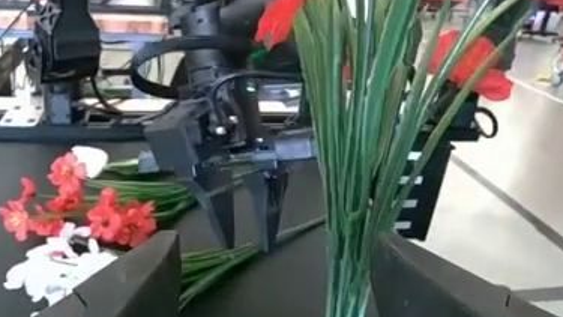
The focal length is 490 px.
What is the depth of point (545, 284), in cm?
201.4
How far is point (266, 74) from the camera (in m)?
0.367
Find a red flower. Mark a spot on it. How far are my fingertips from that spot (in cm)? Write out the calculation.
Where the fingertips would meet: pixel (282, 257), depth: about 11.0 cm
Red flower: pixel (15, 215), depth: about 42.9 cm
Forward = object depth - fingertip depth = 42.9 - 11.0 = 31.9 cm
Right of the fingertips: about -20.6 cm
Down from the fingertips: about 1.9 cm
Total distance = sqrt(forward^2 + right^2 + down^2) = sqrt(31.9^2 + (-20.6)^2 + 1.9^2) = 38.0 cm
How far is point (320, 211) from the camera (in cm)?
57.2
